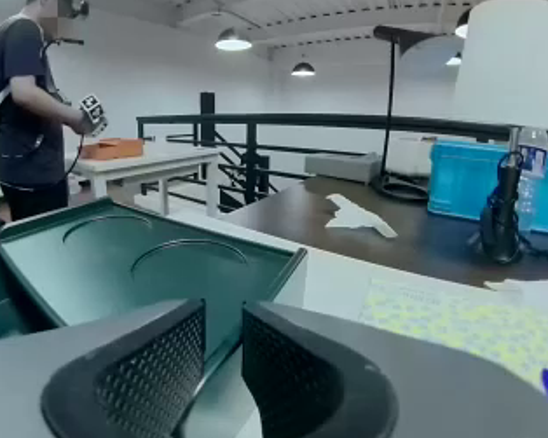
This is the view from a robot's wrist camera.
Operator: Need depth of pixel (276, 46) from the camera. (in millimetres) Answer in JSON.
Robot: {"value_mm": 4751}
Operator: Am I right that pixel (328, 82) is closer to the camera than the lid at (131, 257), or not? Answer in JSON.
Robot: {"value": false}
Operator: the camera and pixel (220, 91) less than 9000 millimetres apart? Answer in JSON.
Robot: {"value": true}
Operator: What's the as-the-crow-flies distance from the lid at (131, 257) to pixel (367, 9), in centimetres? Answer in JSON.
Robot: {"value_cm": 501.4}
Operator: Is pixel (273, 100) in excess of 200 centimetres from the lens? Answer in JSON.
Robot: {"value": true}
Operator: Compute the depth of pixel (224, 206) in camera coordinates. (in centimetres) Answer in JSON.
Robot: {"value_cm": 239.3}
